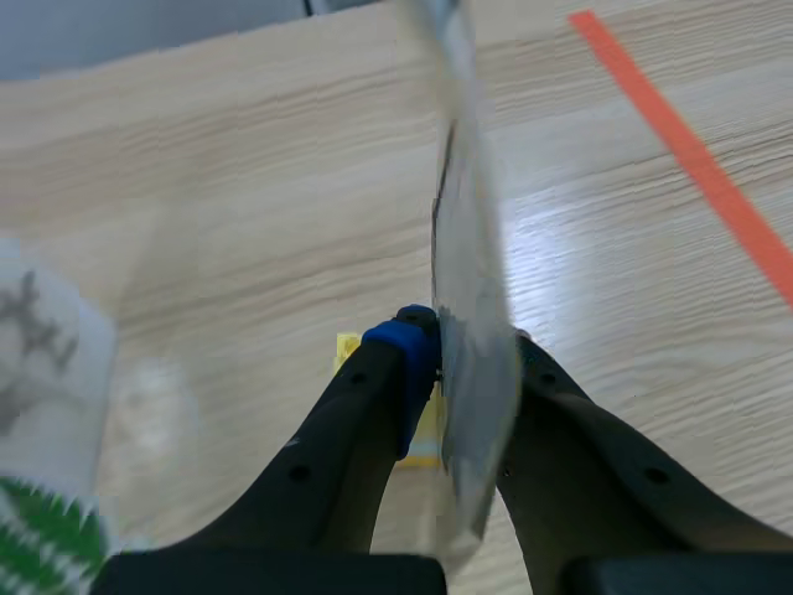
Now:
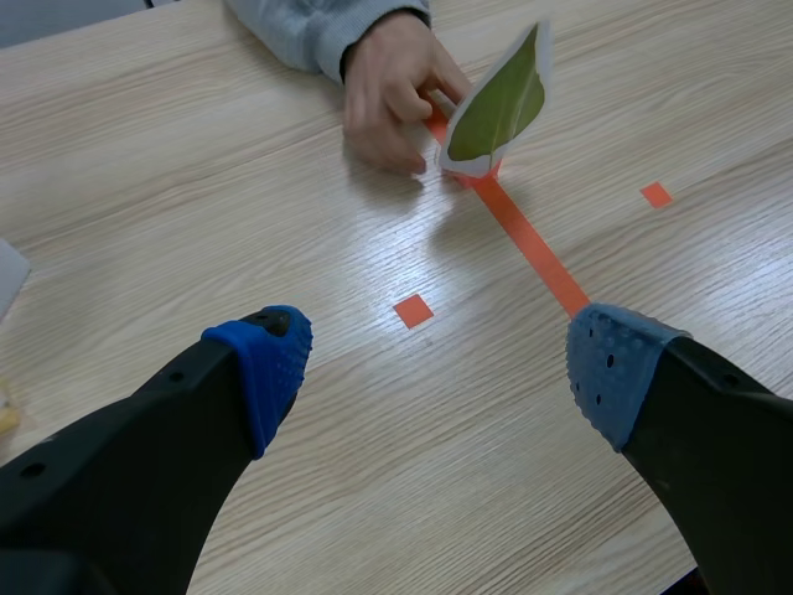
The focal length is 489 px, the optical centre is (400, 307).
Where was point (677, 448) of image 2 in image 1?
on the gripper
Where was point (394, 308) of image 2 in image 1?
hidden
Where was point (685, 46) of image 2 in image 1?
out of view
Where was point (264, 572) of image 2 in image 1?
out of view
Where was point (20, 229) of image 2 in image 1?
[112, 306]
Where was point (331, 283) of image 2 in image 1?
hidden
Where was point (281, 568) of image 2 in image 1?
out of view
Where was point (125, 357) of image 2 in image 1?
hidden
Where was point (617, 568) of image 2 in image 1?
out of view
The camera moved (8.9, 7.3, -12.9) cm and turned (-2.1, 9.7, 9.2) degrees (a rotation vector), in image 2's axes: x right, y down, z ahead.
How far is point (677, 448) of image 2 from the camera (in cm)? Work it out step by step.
Match in image 1: it moves with the camera, so can't triangulate
Estimated depth ≈ 9.2 cm
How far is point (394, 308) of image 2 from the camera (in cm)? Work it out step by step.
Match in image 1: hidden, so can't triangulate
Estimated depth ≈ 32.8 cm
